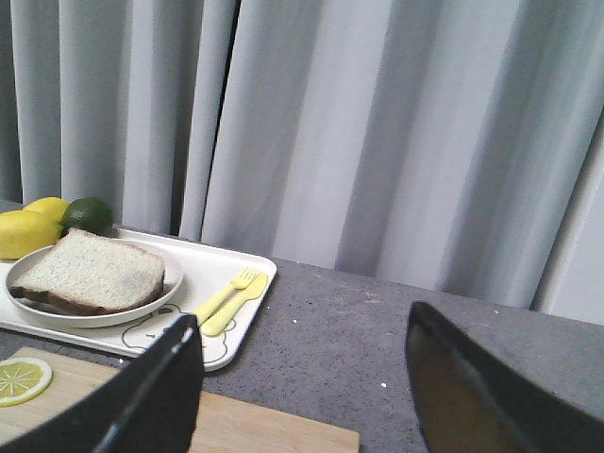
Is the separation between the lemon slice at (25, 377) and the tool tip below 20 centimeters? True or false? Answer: False.
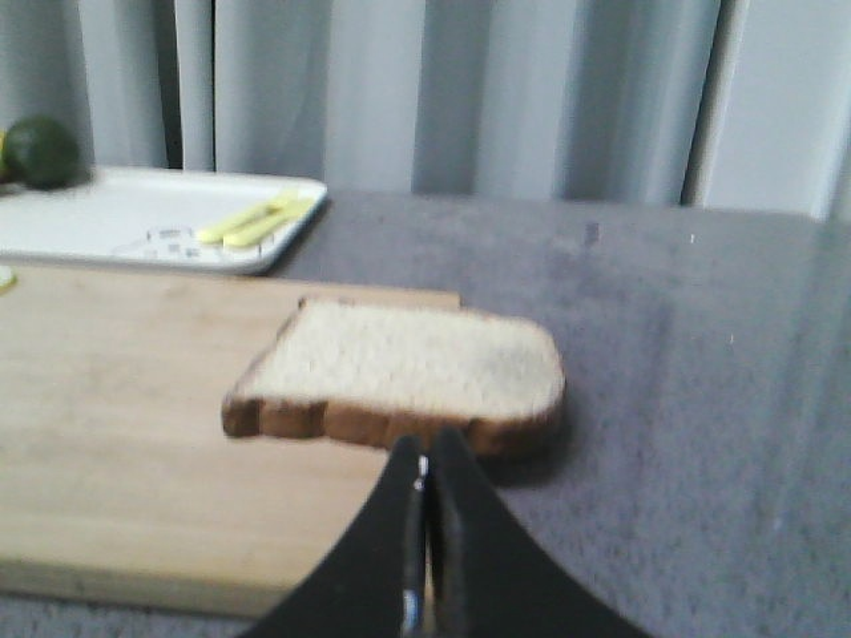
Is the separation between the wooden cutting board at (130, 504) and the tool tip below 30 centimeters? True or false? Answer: True.
